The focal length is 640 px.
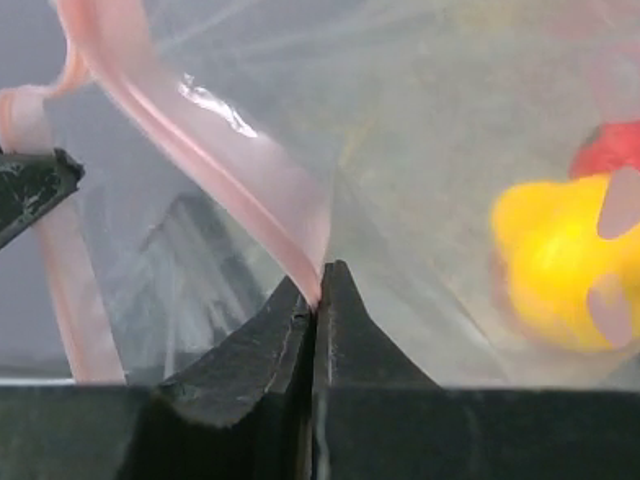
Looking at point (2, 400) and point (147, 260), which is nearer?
point (2, 400)

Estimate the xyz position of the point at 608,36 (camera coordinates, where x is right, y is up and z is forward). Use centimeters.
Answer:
(22.1, 15.6, 47.3)

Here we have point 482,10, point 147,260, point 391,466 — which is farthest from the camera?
point 147,260

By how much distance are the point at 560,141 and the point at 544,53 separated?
8.1 cm

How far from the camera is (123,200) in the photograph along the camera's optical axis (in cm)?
77.5

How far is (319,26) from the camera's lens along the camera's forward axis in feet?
2.029

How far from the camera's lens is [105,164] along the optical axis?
2.397 ft

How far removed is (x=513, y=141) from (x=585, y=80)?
7.0cm

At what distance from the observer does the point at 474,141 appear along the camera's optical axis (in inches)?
20.37

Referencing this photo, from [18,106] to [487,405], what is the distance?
8.57 inches

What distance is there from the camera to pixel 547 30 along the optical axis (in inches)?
20.00

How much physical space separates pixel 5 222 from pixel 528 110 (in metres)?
0.405

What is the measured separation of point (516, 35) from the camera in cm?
52.3

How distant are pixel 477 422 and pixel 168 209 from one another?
2.676ft

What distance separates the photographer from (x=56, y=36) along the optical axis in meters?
0.598

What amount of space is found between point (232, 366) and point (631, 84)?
0.458m

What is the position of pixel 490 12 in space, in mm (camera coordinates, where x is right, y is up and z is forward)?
(150, 200, 544)

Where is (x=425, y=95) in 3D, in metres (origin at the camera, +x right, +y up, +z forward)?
(0.092, 0.127, 0.552)

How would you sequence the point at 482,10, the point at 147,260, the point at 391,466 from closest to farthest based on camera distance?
the point at 391,466 → the point at 482,10 → the point at 147,260

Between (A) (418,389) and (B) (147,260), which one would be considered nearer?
(A) (418,389)

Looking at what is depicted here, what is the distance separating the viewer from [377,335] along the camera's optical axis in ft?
0.320

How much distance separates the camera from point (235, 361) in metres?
0.088
